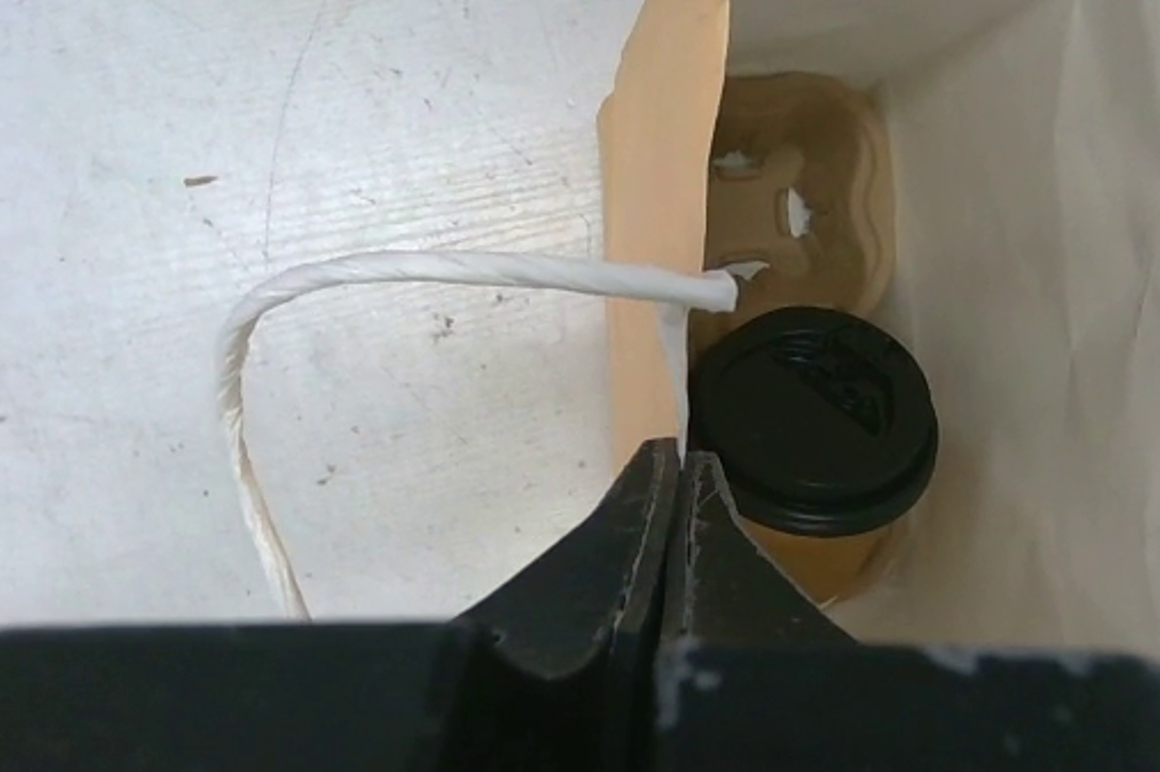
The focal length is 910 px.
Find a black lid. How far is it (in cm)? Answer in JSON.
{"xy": [810, 404], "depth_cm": 30.2}
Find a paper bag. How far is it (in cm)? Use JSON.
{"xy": [1119, 21], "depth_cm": 24.3}
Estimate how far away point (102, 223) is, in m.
0.357
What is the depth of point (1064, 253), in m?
0.271
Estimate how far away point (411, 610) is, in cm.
38.6
